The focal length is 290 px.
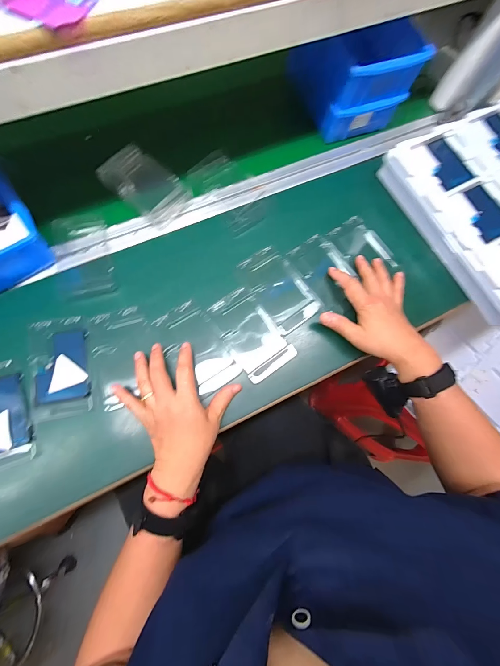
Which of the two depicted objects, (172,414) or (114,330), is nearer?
(172,414)

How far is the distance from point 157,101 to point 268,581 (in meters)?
0.644

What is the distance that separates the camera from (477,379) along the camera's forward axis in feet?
2.149

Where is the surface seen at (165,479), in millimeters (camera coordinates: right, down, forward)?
(-92, 160, 311)

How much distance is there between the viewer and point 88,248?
0.413m

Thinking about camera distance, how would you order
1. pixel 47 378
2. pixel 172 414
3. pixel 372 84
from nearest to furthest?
pixel 172 414 < pixel 47 378 < pixel 372 84

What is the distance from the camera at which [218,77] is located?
1.661 ft

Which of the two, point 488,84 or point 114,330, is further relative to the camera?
point 488,84

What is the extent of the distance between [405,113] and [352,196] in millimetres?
273

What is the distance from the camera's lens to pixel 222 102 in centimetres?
53.5

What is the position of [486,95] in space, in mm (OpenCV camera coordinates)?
(409, -410, 492)

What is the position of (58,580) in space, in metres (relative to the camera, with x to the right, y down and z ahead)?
(-0.567, 0.735, 0.845)

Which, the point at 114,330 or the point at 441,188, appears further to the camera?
the point at 441,188

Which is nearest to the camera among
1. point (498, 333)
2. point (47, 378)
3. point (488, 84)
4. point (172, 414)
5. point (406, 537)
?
point (406, 537)

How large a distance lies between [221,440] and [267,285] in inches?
11.08

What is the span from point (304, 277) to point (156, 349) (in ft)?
0.781

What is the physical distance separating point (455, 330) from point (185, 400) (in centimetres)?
65.4

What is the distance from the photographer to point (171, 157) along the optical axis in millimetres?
547

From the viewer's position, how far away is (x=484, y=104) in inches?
20.10

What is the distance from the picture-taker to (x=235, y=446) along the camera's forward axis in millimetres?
497

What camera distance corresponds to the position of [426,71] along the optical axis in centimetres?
53.1

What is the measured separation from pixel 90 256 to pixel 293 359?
0.321m

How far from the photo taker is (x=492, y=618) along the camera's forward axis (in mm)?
155
